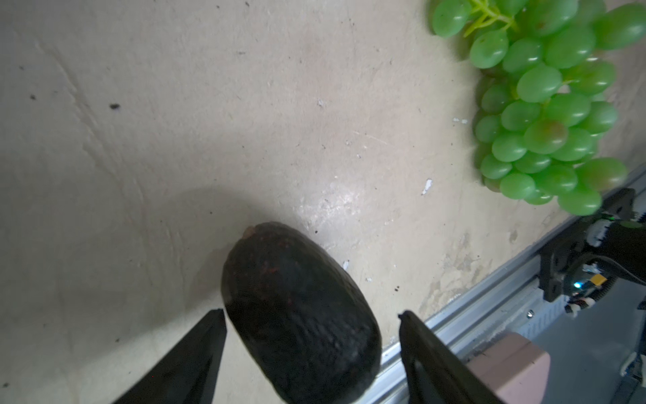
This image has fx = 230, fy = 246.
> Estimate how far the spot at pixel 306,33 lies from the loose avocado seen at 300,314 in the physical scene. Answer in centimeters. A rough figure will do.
Straight line: 12 centimeters.
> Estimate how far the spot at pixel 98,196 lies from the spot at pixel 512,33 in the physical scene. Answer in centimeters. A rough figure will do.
Straight line: 22 centimeters.
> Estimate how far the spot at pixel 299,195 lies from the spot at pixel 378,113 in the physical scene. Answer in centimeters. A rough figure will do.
Straight line: 6 centimeters.
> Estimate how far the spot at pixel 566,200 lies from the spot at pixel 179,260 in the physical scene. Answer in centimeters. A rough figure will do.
Straight line: 23 centimeters.
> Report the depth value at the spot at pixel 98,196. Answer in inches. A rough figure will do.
Approximately 4 inches.
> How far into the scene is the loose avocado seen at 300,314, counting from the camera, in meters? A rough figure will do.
Maybe 0.08 meters.
